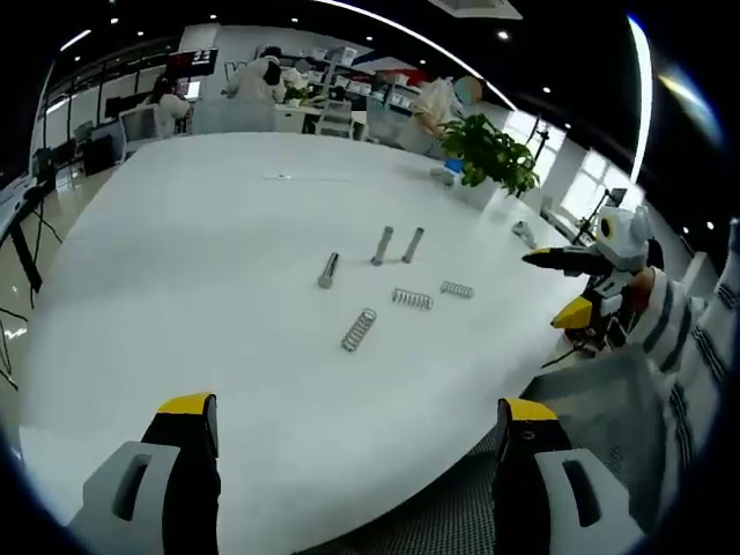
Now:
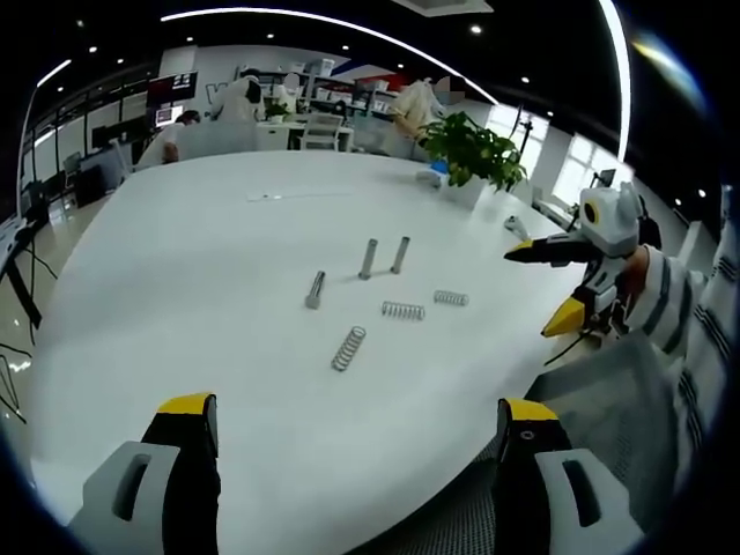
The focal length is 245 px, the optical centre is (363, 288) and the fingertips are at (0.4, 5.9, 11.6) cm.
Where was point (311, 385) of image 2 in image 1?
[319, 364]
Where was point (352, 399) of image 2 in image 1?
[358, 380]
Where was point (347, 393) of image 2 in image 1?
[353, 375]
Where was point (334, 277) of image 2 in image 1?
[347, 259]
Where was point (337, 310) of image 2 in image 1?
[348, 292]
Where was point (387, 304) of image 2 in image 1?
[398, 291]
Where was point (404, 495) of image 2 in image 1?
[400, 480]
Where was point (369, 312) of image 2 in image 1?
[380, 297]
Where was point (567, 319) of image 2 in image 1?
[574, 315]
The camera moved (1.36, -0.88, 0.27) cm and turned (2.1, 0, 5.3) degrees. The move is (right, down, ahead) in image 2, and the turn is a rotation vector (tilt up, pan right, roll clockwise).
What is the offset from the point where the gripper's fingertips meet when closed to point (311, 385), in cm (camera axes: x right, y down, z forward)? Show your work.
Same point in image 1: (319, 364)
Lens distortion: too large to triangulate
Estimated depth ~ 20.5 cm
Right of the camera ~ -4.7 cm
Down from the camera ~ 8.8 cm
From the fingertips = (right, down, depth) - fingertips = (-4.7, 8.8, 20.5) - (0.4, 5.9, 11.6) = (-5.1, 2.9, 8.9) cm
Between the fingers? no
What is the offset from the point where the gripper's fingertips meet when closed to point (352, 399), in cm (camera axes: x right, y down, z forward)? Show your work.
Same point in image 1: (358, 380)
Lens distortion: too large to triangulate
Estimated depth ~ 20.2 cm
Right of the camera ~ -1.0 cm
Down from the camera ~ 9.9 cm
From the fingertips = (right, down, depth) - fingertips = (-1.0, 9.9, 20.2) - (0.4, 5.9, 11.6) = (-1.4, 4.0, 8.6) cm
Between the fingers? no
